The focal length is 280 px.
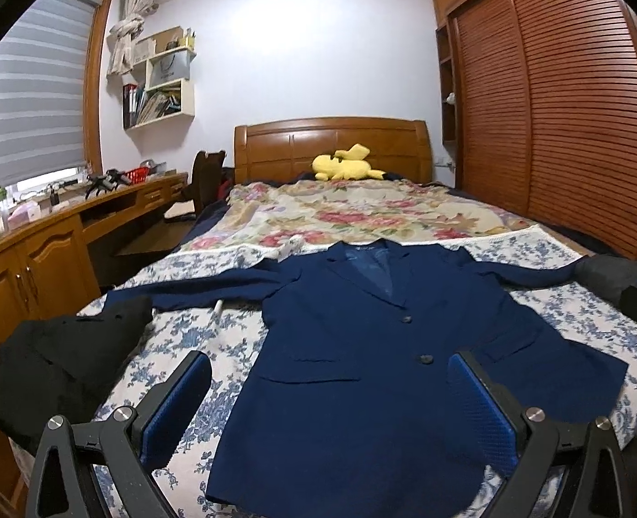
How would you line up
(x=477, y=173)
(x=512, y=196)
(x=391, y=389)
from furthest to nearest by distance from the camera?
(x=477, y=173), (x=512, y=196), (x=391, y=389)

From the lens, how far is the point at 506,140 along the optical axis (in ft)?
3.56

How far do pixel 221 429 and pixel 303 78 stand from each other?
6.829ft

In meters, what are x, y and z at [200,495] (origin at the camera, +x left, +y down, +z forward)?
(0.104, 0.198, 0.161)

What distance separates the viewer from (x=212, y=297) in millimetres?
504

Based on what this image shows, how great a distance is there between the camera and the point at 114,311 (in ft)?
1.21

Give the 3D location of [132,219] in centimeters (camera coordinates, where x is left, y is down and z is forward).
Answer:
(102.7, -23.1, 131.3)

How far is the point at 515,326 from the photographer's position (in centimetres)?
34.4

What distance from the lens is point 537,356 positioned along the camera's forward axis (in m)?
0.28

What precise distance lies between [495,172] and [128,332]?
161.0cm

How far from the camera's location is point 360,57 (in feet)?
5.45

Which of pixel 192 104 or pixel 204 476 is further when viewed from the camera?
pixel 192 104

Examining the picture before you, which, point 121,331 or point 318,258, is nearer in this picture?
point 121,331

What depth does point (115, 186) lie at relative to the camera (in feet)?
3.98

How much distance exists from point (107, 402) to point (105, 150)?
1.88 meters

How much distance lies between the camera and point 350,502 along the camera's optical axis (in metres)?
0.16

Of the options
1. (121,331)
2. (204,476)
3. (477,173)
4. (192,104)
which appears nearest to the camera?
(204,476)

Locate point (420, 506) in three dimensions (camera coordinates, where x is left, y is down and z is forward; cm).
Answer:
(-7.9, 19.3, 14.7)

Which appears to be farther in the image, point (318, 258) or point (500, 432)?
point (318, 258)

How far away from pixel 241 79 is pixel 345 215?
141.6 centimetres

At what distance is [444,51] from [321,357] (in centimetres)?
225.4

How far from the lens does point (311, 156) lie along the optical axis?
181.7cm

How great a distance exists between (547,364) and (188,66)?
7.691ft
